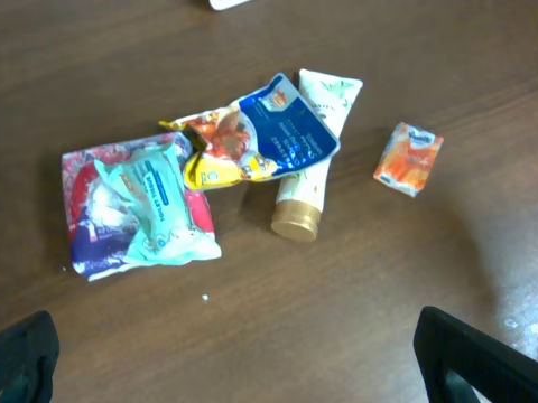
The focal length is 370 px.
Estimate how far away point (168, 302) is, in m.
0.37
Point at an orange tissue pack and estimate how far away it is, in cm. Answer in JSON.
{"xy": [413, 146], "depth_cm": 40.8}
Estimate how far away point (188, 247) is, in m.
0.31
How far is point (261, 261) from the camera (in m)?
0.39
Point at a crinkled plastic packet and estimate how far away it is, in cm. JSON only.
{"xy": [263, 139], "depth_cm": 39.3}
